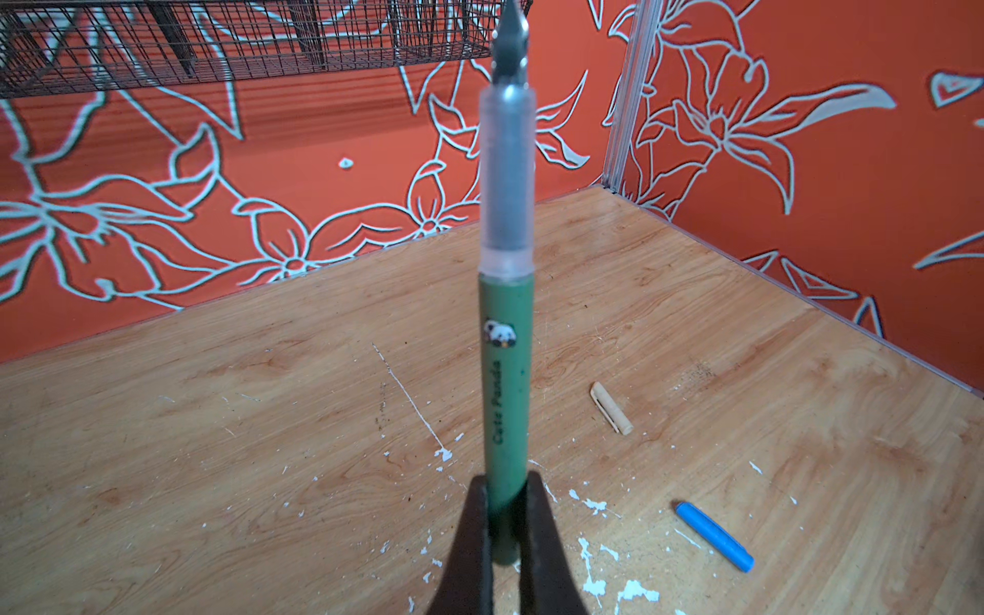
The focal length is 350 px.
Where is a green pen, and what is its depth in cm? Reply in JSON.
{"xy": [507, 105], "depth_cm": 6.0}
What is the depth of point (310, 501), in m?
0.306
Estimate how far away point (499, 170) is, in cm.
6.4
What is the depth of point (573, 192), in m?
0.779
